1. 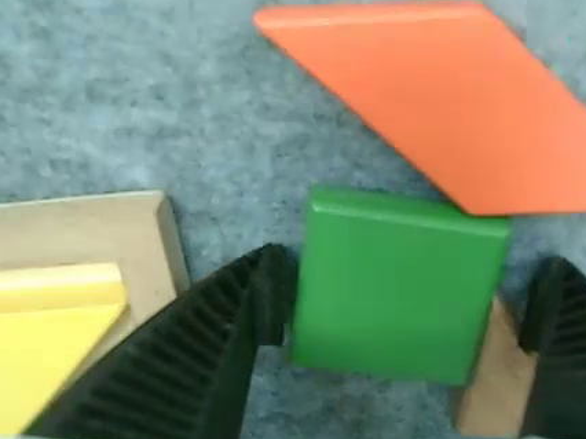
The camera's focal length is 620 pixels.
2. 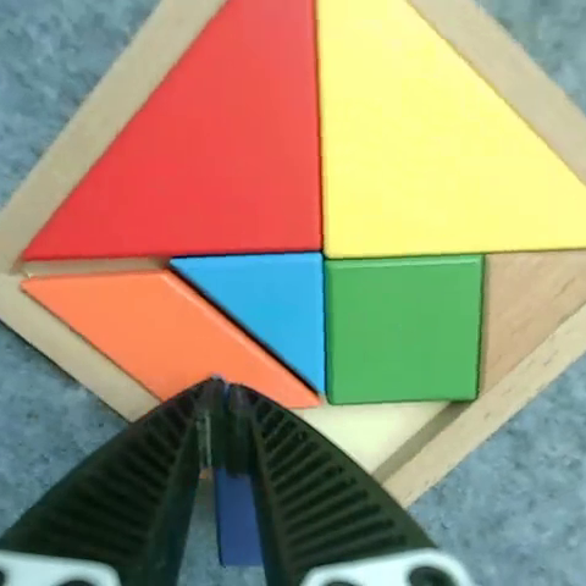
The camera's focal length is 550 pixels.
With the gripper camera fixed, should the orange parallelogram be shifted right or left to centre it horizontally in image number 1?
left
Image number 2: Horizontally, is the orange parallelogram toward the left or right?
left
